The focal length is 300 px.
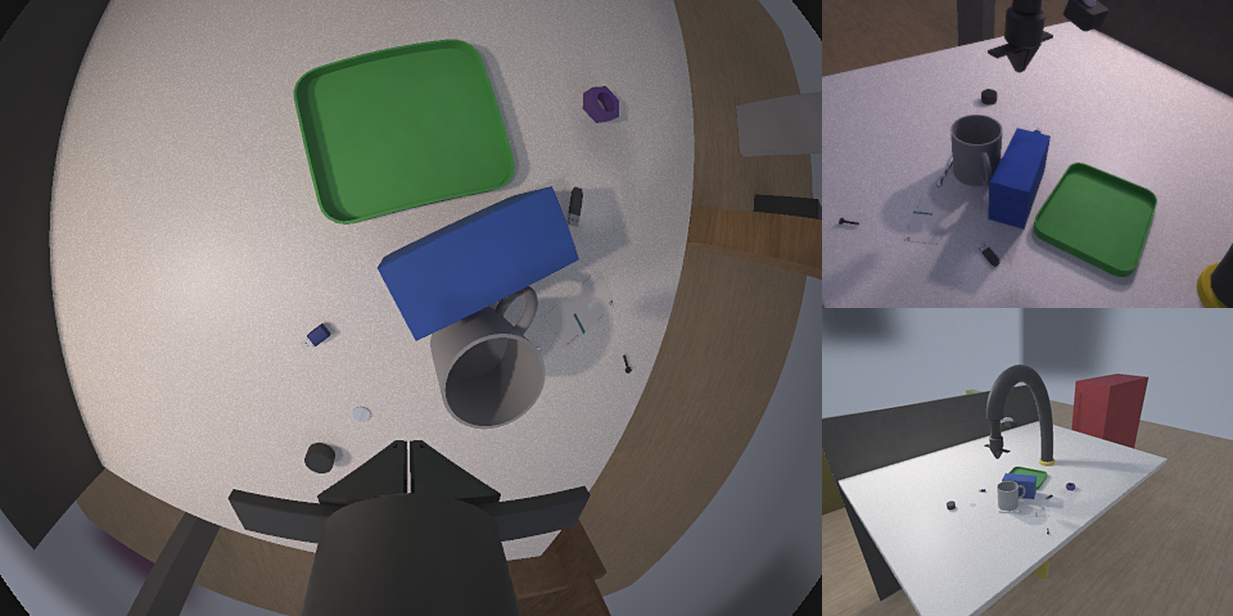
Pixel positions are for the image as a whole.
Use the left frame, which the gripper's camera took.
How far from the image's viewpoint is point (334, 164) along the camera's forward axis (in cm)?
26.1

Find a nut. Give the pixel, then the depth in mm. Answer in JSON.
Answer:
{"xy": [605, 100], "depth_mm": 239}

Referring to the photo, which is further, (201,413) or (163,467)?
(163,467)

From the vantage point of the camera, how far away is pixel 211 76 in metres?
0.22

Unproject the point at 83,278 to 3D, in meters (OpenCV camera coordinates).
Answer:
(-0.505, -0.045, 0.274)

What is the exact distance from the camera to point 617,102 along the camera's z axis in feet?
0.75

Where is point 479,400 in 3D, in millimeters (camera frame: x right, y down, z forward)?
(65, 88, 275)

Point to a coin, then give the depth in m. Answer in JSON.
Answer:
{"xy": [361, 413], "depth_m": 0.331}

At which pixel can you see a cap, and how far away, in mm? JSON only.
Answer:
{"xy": [320, 458], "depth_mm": 326}

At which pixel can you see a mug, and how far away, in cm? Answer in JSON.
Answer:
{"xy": [490, 366], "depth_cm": 31.8}

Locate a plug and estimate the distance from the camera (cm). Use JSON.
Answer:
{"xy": [316, 337], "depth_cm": 29.6}

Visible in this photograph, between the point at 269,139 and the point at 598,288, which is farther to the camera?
the point at 598,288

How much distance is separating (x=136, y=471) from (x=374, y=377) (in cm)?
57.7

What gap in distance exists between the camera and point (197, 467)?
36.0 cm

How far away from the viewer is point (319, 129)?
251mm

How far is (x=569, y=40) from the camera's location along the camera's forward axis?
22.5cm

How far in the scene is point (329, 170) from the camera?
26.2 cm

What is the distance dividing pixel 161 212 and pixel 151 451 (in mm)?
407

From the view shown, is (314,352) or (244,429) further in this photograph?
(244,429)

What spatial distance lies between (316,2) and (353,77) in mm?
130

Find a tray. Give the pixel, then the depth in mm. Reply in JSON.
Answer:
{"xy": [401, 129], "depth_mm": 254}

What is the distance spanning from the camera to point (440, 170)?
10.46 inches

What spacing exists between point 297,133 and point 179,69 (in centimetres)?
21.6
